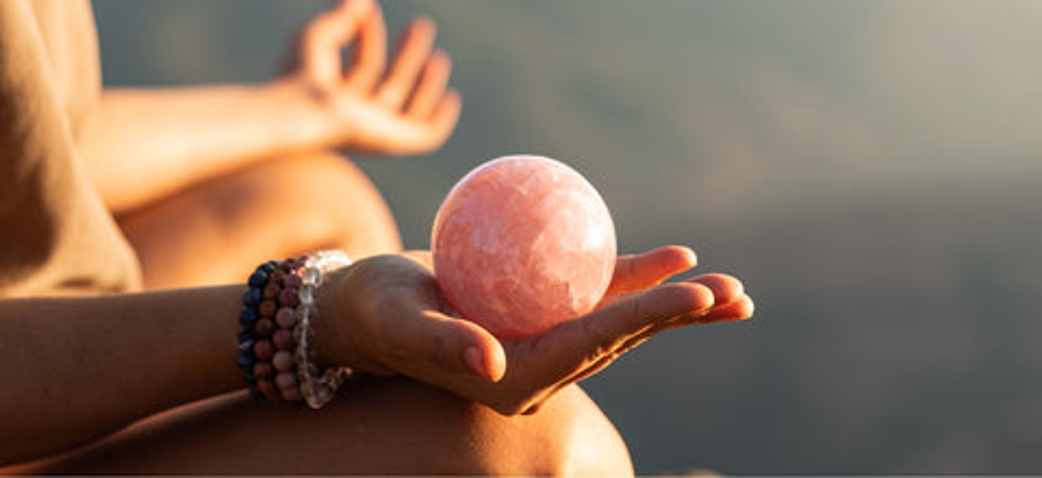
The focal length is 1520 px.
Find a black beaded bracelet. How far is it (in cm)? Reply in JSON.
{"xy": [250, 324], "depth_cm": 63.2}
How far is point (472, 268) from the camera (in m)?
0.62
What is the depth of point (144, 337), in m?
0.66
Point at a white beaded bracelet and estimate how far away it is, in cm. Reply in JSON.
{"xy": [305, 333], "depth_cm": 61.9}
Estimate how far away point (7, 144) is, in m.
0.71
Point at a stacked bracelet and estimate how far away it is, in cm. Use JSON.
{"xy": [287, 331], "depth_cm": 62.1}
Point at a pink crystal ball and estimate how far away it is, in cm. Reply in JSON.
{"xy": [524, 246], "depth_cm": 61.6}
